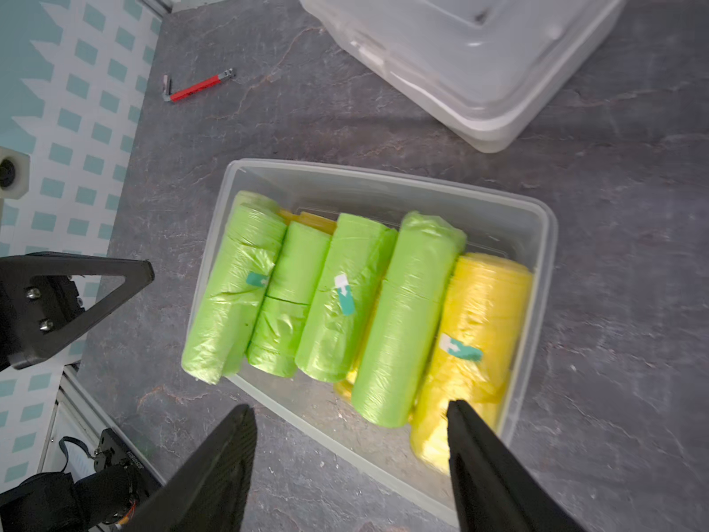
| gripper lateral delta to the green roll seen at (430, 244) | right by 5.5 centimeters |
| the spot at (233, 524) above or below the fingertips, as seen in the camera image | below |
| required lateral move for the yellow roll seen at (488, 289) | right |
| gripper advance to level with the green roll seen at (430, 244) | 12.7 centimeters |
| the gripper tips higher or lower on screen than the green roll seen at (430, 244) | lower |
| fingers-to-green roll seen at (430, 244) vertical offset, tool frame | up by 0.3 centimeters |
